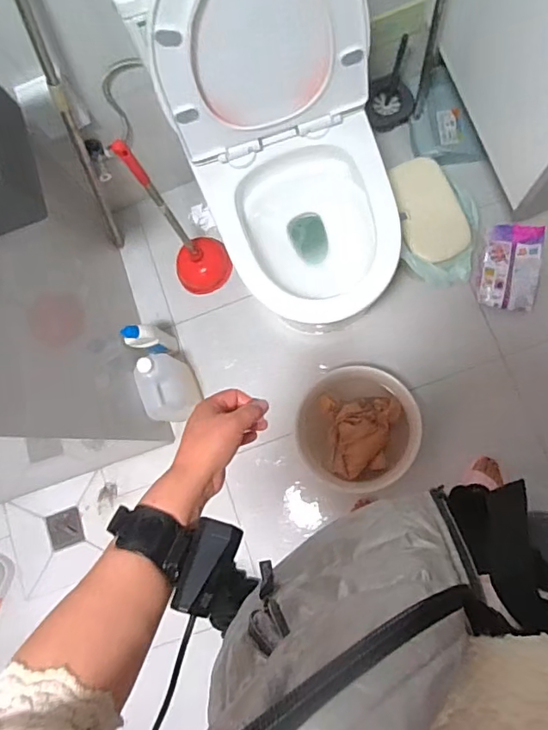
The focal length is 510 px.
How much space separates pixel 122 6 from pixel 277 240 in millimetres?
548

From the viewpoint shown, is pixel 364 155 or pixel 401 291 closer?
pixel 364 155

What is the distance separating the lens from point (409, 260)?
1.199 metres

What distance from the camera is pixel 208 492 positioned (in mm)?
443

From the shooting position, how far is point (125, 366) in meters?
1.294

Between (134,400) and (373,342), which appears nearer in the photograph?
(134,400)

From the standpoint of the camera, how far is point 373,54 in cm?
127.7

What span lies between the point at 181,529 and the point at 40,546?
1.220 m

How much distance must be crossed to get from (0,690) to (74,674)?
4.3 cm

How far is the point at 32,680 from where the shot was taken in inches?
12.33

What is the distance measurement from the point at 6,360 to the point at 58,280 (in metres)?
0.253

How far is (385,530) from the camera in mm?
465

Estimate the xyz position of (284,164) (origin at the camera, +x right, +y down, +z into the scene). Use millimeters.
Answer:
(25, -439, 1132)

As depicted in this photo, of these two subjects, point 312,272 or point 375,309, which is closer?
point 312,272

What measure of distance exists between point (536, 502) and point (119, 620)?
4.054ft

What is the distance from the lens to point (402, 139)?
143.7cm

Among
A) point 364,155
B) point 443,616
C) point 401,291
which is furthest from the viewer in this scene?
point 401,291

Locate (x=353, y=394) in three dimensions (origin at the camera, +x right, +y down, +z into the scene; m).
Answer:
(0.204, 0.075, 1.296)

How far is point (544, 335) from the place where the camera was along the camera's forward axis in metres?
1.316

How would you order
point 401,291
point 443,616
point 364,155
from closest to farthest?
point 443,616, point 364,155, point 401,291

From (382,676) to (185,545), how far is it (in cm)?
27.5

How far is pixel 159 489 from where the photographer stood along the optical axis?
419 mm

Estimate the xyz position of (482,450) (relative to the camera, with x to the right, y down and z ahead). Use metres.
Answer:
(0.563, 0.230, 1.358)
